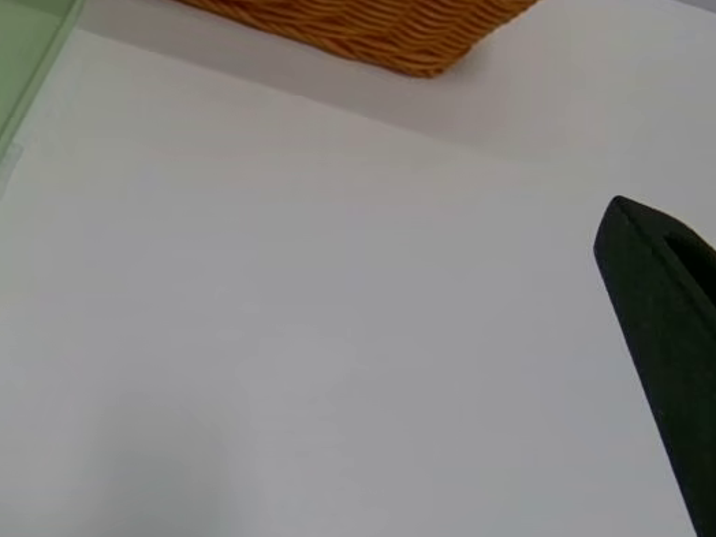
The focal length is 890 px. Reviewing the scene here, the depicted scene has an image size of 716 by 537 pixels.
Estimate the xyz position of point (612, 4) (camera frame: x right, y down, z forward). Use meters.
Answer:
(0.148, -0.158, 0.572)

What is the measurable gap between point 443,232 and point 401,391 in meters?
0.089

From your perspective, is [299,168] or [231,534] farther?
[299,168]

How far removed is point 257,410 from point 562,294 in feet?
0.503

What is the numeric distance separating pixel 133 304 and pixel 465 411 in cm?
12.5

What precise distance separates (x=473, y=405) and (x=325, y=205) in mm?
101

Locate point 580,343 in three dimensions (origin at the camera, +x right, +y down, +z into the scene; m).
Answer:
(0.085, 0.030, 0.378)

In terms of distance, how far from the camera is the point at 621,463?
34.5 cm

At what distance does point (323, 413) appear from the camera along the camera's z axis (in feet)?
1.012

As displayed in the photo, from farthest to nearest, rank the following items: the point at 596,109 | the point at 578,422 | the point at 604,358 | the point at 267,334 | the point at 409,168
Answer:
the point at 596,109 > the point at 409,168 > the point at 604,358 > the point at 578,422 > the point at 267,334

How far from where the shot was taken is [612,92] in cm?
51.0

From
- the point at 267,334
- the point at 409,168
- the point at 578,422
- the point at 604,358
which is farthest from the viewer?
the point at 409,168

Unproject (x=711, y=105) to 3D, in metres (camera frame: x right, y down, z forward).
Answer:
(0.188, -0.089, 0.534)

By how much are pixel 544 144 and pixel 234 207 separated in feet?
0.574

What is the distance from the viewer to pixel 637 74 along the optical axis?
0.529 metres

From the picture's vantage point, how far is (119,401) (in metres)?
0.281

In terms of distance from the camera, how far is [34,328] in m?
0.286

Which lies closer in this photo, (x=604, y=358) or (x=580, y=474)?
(x=580, y=474)

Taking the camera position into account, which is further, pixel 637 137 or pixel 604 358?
pixel 637 137

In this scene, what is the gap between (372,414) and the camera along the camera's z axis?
31.6 cm

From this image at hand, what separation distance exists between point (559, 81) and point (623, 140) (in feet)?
0.152

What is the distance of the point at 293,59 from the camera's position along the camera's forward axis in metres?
0.433

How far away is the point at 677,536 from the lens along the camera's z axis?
33.2 cm
